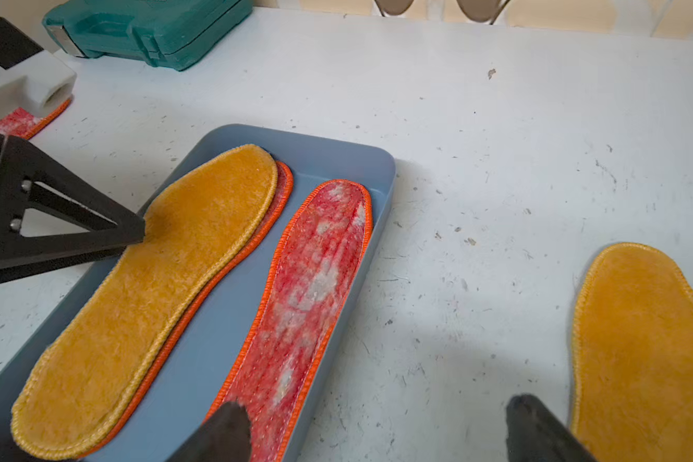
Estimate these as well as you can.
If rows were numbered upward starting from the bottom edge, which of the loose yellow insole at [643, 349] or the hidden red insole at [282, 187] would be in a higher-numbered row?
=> the hidden red insole
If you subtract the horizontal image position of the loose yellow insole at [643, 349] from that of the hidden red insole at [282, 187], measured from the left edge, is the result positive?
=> no
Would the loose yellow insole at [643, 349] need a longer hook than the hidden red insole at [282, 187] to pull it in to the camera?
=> no
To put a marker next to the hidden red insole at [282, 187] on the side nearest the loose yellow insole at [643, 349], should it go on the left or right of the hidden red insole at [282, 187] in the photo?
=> right
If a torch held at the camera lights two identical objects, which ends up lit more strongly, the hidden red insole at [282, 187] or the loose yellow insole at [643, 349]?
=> the loose yellow insole
